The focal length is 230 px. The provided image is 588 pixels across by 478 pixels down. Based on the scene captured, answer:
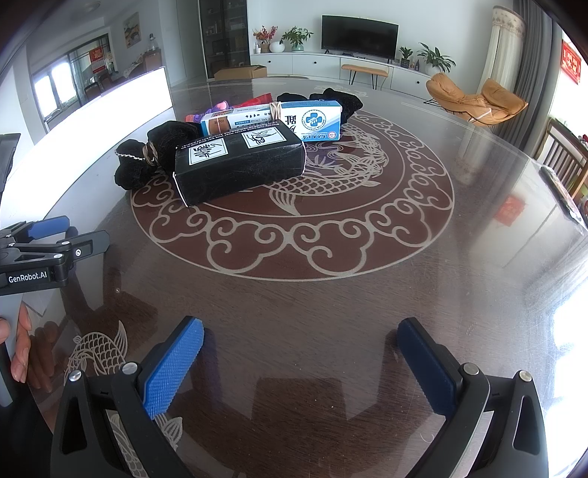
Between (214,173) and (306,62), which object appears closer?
(214,173)

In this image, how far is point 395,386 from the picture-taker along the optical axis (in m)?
0.086

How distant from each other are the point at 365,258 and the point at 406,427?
0.099 metres

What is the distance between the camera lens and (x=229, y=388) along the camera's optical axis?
89 mm

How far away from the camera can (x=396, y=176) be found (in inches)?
7.33

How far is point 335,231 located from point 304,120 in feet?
0.398

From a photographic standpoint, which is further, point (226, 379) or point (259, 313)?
point (259, 313)

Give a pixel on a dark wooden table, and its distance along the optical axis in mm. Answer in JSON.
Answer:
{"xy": [332, 317], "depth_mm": 111}

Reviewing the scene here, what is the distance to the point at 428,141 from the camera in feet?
0.801

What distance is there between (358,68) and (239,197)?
2743 mm

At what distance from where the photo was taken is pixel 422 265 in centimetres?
12.8

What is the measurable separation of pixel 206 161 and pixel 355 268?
12.6cm

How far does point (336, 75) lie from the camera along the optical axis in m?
2.289

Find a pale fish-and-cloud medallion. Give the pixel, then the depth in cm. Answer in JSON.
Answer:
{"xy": [295, 227], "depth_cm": 14.8}

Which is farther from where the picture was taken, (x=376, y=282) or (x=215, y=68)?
(x=215, y=68)

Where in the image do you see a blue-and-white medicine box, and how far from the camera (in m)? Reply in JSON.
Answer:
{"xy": [310, 117], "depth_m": 0.196}

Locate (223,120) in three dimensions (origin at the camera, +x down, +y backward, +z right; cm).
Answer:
(-11.2, -18.8, -6.6)

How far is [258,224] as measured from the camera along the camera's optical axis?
15.1cm

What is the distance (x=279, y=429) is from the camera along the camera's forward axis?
76 millimetres

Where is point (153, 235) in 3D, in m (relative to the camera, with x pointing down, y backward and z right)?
(-0.004, -0.149, -0.106)

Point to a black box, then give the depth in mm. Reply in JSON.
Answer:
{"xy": [239, 167], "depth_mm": 161}
